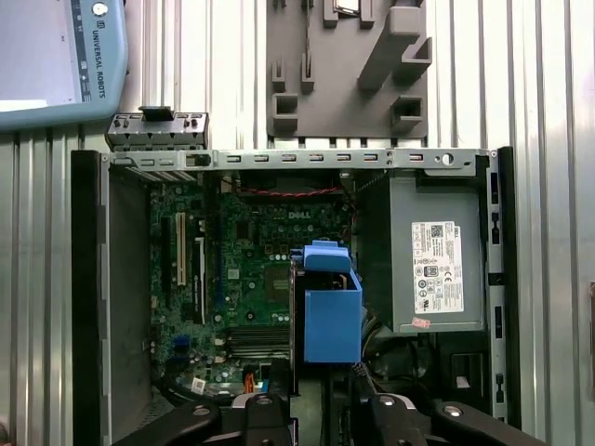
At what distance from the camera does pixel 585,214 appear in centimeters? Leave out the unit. 48
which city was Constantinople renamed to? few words Istanbul
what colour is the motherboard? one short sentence The motherboard is green.
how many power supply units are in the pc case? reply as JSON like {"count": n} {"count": 1}
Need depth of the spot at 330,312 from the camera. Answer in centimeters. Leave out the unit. 13
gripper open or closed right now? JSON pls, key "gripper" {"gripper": "open"}
